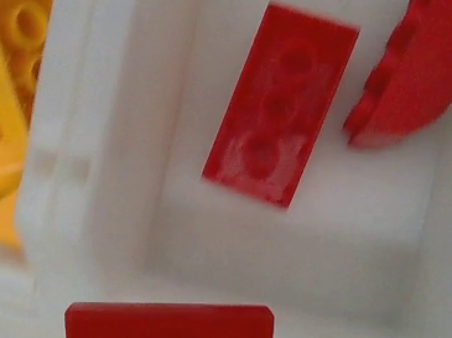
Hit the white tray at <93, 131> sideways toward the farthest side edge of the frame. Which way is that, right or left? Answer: right
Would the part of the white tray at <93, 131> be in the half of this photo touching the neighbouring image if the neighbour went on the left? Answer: yes
